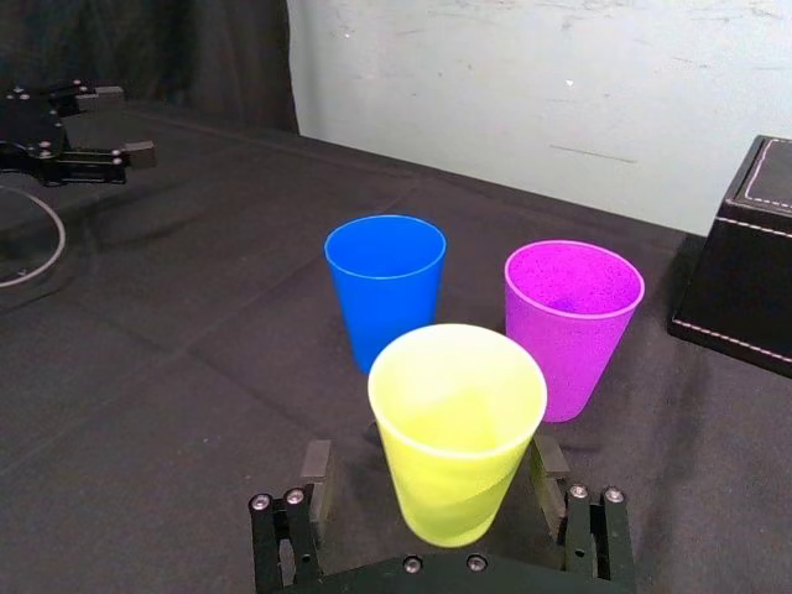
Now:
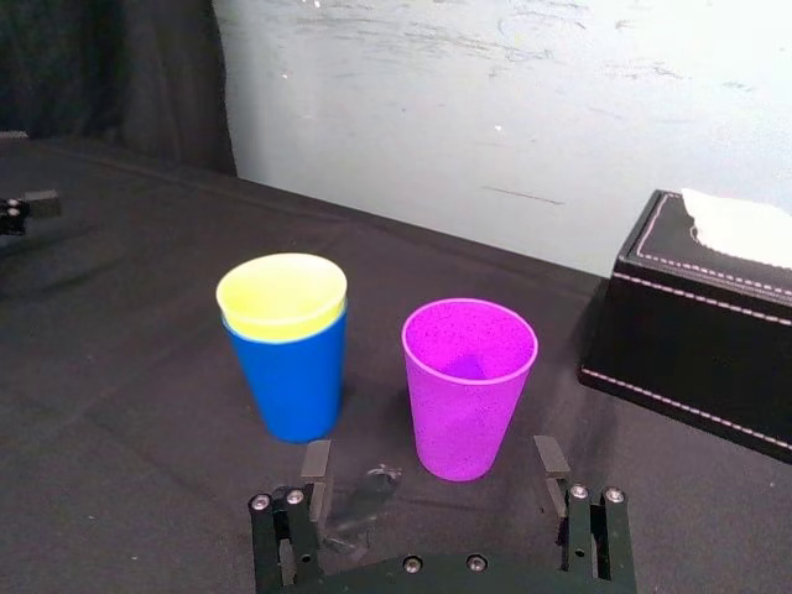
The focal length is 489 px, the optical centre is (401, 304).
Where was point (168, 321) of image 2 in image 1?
[255, 269]
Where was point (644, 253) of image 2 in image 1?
[752, 195]
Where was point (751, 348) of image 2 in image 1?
out of view
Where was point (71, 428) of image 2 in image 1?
[177, 362]
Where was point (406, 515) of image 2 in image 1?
hidden
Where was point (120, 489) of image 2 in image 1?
[228, 416]
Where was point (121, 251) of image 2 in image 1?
[204, 206]
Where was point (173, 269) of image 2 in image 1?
[254, 221]
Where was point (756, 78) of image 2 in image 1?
out of view
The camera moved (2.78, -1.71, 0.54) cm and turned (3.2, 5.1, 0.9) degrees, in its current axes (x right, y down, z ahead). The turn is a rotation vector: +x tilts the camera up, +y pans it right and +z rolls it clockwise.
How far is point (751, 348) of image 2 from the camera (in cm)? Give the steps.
In image 1: out of view, so can't triangulate
Depth by eye ≈ 25.2 cm
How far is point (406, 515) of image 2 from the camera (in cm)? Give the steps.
In image 1: hidden, so can't triangulate
Depth by eye ≈ 24.2 cm
